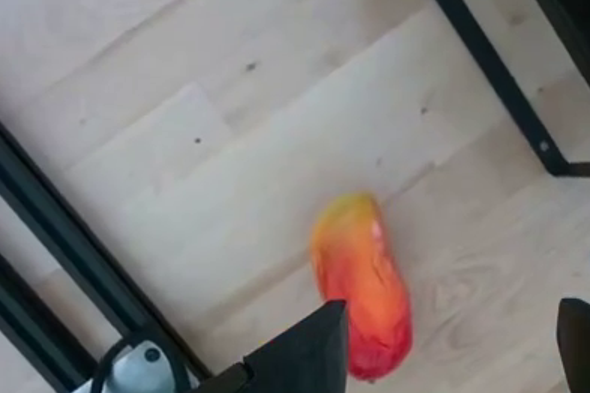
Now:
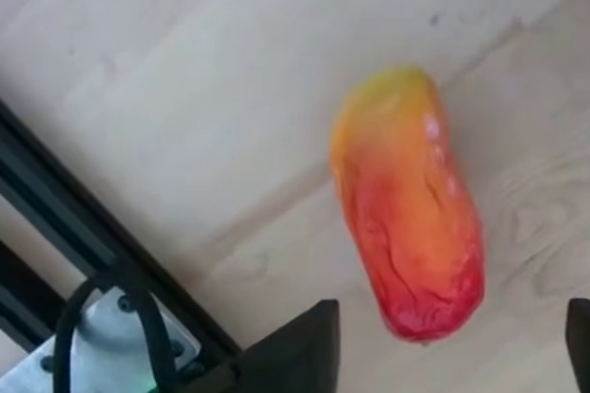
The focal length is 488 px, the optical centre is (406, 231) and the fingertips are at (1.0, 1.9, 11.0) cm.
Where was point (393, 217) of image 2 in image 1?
[351, 287]
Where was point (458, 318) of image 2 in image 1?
[395, 360]
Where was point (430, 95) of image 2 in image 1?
[374, 210]
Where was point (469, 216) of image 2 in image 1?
[400, 288]
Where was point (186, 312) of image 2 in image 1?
[192, 364]
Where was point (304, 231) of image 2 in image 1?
[284, 302]
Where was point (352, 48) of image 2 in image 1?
[324, 178]
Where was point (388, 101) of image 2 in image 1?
[348, 214]
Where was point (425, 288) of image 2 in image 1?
[372, 336]
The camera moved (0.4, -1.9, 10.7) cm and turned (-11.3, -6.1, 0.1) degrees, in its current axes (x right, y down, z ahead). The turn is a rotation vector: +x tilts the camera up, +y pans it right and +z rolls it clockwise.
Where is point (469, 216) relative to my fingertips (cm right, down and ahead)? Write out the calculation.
Same point in image 1: (400, 288)
Lens distortion: small
Corrected for the turn = (400, 288) rotated by (11.3, 6.1, -0.1) degrees = (452, 191)
Parallax in y = 191 - 216 = -25 px
Pixels from centre = 191 - 231 = -40 px
Depth = (focal length × move down - pixels from centre × move ahead) / parallax = (488 × (-1.9) - (-40) × 10.7) / (-25) = (-927.2 - (-428)) / (-25) = -499.2 / (-25) = 20.0 cm
Right of the camera = (x - centre x) × depth / focal length = (469 - 406) × 20.0 / 488 = 2.6 cm
Down from the camera = (y - centre y) × depth / focal length = (216 - 231) × 20.0 / 488 = -0.6 cm
Offset = (right, down, depth) - fingertips = (2.6, -0.6, 20.0) - (1.0, 1.9, 11.0) = (1.6, -2.5, 9.0) cm
Between the fingers? no
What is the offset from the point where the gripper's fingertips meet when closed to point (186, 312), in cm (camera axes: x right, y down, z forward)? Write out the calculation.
Same point in image 1: (192, 364)
Lens distortion: small
Corrected for the turn = (192, 364) rotated by (11.3, 6.1, -0.1) degrees = (257, 262)
Parallax in x = 257 - 186 = 71 px
Pixels from centre = 257 - 406 = -149 px
Depth = (focal length × move right - pixels from centre × move ahead) / parallax = (488 × 0.4 - (-149) × 10.7) / 71 = (195.2 - (-1594.3)) / 71 = 1789.5 / 71 = 25.2 cm
Right of the camera = (x - centre x) × depth / focal length = (186 - 406) × 25.2 / 488 = -11.4 cm
Down from the camera = (y - centre y) × depth / focal length = (312 - 231) × 25.2 / 488 = 4.2 cm
Offset = (right, down, depth) - fingertips = (-11.4, 4.2, 25.2) - (1.0, 1.9, 11.0) = (-12.4, 2.3, 14.2) cm
Between the fingers? no
